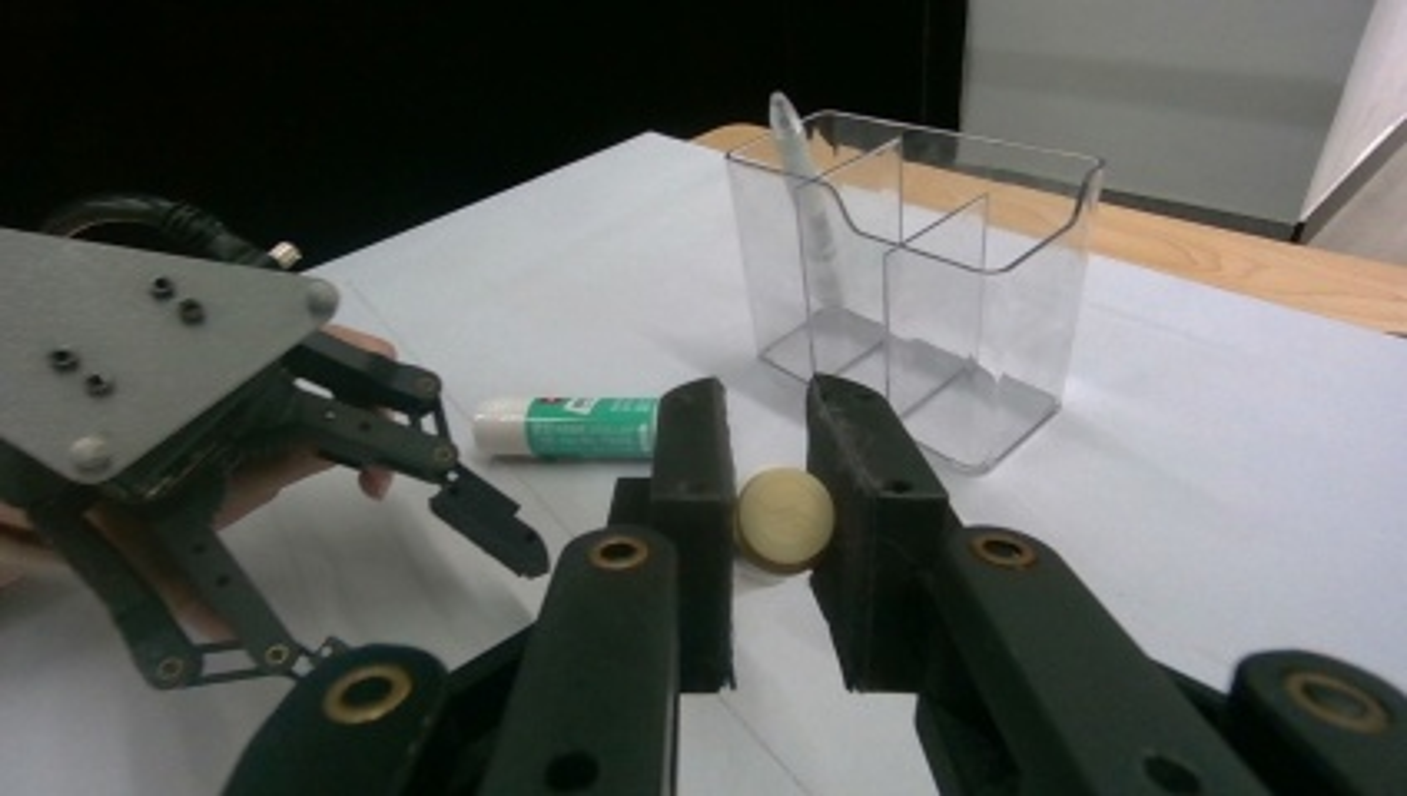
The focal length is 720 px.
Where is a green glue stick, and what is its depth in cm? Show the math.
Location: (525, 426)
Edges: (564, 399), (564, 456)
Size in the image = 456 - 399 = 57 px
Physical size ≈ 2.4 cm
Distance = focal length × physical size / size in the image = 720 × 2.4 / 57 = 30.3 cm
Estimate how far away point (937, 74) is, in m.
1.752
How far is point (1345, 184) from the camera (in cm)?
148.7
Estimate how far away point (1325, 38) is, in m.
1.230
